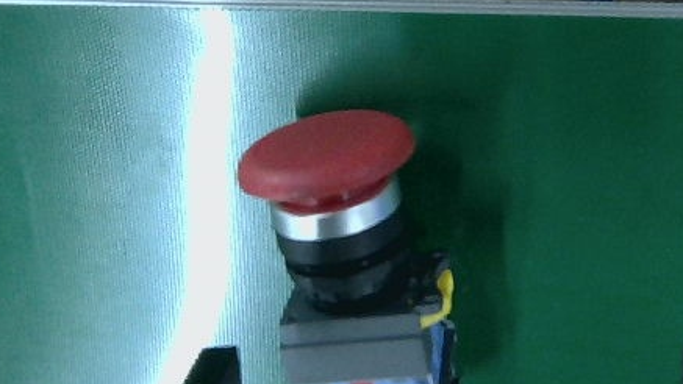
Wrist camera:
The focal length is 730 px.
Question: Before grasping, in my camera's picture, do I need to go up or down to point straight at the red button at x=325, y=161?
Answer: Up, in its own frame.

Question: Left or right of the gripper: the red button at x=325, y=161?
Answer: Looks like left.

